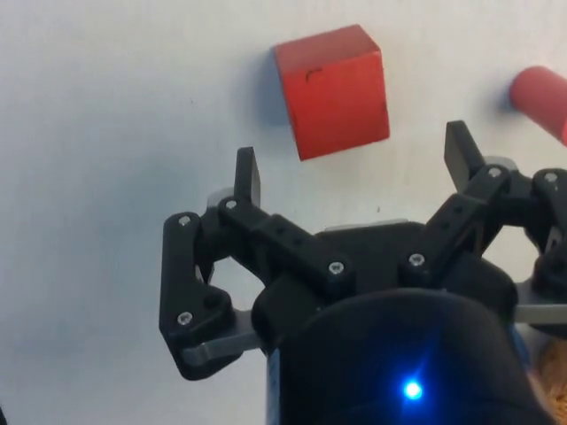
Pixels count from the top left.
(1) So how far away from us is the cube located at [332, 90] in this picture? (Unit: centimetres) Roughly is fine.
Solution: 26
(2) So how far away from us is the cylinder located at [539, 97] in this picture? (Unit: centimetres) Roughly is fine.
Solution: 31
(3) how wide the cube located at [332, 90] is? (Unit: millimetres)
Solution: 49
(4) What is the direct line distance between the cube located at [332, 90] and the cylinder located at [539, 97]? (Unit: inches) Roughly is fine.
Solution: 5
